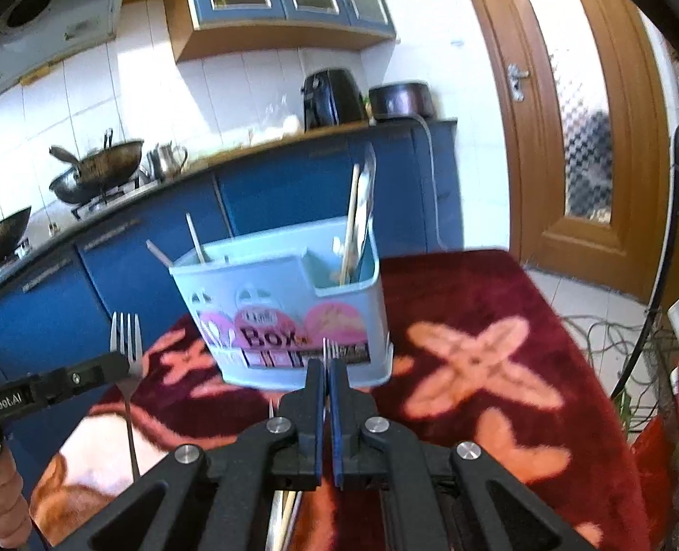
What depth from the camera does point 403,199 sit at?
1180mm

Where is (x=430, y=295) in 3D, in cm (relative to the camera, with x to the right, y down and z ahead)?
(11.9, 2.5, 37.8)

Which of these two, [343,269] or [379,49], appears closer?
[343,269]

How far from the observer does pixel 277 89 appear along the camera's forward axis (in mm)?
1213

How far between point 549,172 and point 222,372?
1495 millimetres

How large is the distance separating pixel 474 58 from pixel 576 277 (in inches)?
46.88

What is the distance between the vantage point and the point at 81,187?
544 mm

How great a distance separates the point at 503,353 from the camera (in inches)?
9.97

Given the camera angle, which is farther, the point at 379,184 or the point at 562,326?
the point at 379,184

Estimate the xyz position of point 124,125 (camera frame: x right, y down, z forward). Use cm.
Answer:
(-81.6, -60.3, 81.8)

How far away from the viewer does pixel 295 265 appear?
0.711ft

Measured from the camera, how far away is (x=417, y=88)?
1178mm

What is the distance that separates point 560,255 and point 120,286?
175.2cm

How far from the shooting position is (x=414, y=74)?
4.367 feet

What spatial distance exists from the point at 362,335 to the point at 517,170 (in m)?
1.408

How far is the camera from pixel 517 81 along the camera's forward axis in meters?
0.963

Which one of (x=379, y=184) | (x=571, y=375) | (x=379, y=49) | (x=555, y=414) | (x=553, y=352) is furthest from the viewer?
(x=379, y=49)
